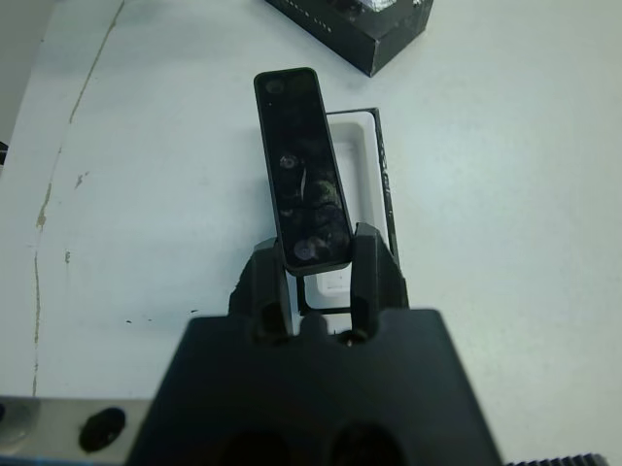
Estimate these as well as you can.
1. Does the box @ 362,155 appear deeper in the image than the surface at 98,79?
No
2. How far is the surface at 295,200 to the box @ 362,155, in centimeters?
Approx. 5.9 centimetres
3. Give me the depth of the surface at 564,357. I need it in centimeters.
Approx. 14.0 centimetres
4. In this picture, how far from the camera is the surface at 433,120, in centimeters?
Approx. 17.6 centimetres
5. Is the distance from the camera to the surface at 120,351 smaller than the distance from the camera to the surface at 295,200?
No
